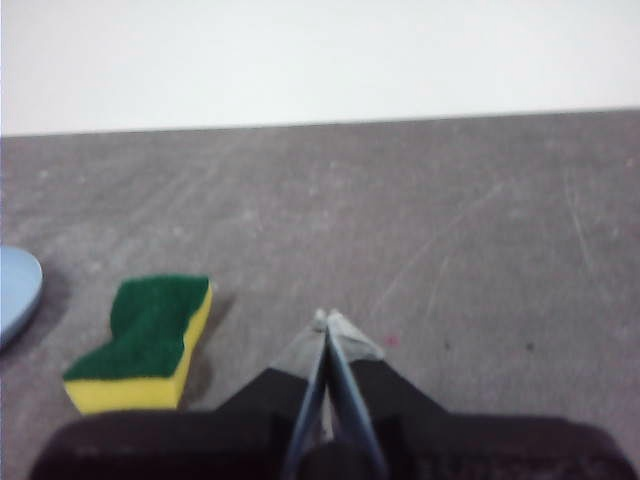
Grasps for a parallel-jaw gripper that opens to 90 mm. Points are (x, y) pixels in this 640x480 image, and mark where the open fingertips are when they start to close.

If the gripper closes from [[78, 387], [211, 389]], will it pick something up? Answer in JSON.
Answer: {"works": true}

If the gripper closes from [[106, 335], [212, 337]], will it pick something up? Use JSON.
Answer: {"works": true}

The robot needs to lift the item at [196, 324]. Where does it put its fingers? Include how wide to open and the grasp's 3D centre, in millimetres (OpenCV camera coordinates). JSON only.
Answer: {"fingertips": [[101, 343], [219, 337]], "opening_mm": 84, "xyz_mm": [-118, 72, 318]}

